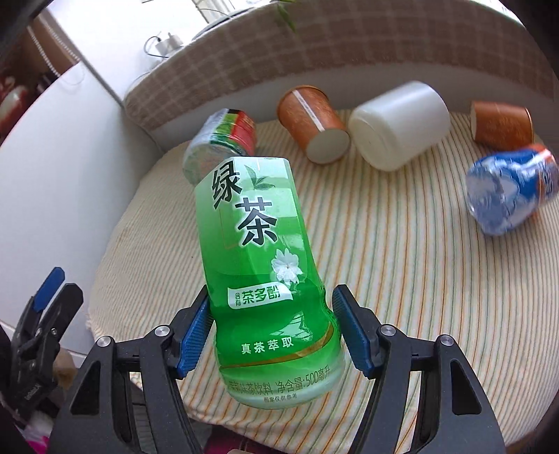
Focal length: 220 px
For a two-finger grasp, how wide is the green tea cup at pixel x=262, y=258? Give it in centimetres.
Just about 4.9 cm.

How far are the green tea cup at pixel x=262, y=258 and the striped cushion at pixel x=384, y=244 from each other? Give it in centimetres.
About 11.8 cm, straight-line.

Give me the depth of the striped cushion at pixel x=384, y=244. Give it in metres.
Roughly 0.158 m from the viewpoint.

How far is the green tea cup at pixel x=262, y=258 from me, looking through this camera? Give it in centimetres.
Roughly 8.6 cm.

